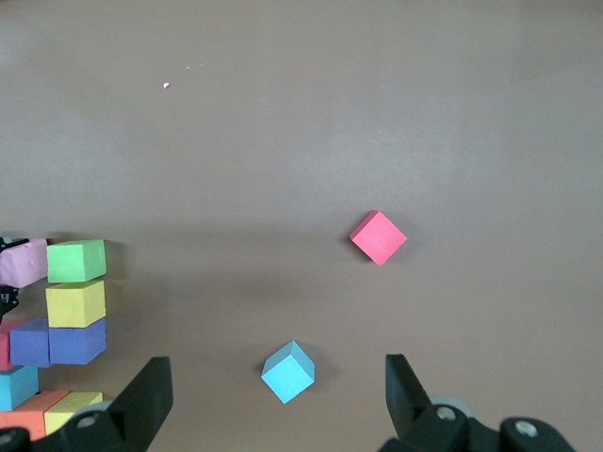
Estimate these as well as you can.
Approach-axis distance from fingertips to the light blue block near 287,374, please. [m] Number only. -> 0.379
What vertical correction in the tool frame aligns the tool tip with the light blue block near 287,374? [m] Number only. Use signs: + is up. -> -0.214
